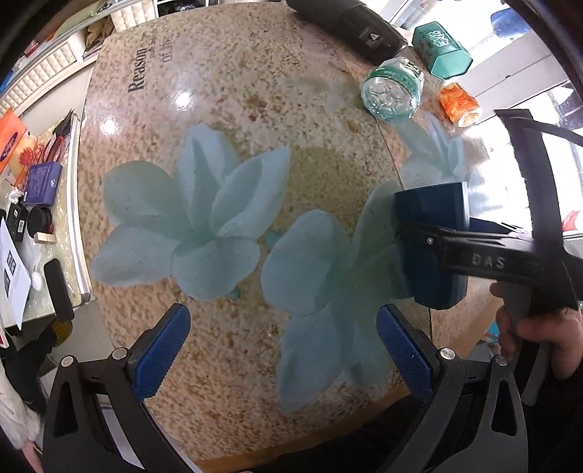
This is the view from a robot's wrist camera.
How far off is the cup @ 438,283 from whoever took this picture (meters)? 0.165
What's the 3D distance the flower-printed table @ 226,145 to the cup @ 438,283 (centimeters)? 22.5
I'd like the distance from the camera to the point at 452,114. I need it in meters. 0.239
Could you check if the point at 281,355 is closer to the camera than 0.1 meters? No
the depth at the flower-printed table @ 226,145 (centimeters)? 17.7
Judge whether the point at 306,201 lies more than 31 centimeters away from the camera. No
